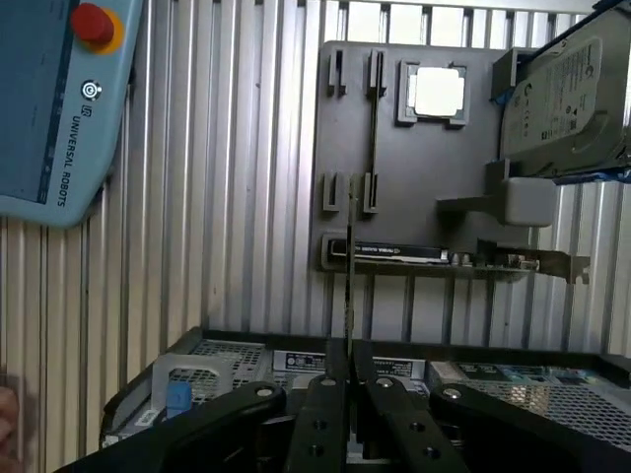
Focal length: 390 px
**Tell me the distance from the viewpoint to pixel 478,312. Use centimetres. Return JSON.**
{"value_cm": 38.0}

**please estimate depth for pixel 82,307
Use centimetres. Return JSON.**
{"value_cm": 37.8}

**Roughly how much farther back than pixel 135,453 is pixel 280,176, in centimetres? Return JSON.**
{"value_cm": 29.7}

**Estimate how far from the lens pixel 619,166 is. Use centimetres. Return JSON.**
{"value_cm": 22.7}

